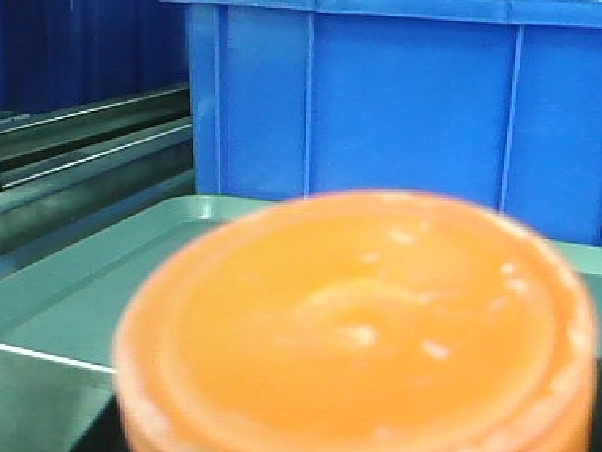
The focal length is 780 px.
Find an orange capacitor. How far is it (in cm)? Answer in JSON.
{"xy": [358, 386], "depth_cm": 7.3}
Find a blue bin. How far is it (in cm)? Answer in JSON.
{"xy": [430, 107], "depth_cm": 51.9}
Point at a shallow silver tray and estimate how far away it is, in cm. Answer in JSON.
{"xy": [67, 281], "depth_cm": 43.5}
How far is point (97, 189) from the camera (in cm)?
59.3
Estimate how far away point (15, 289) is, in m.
0.399
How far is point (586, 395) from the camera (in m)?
0.076
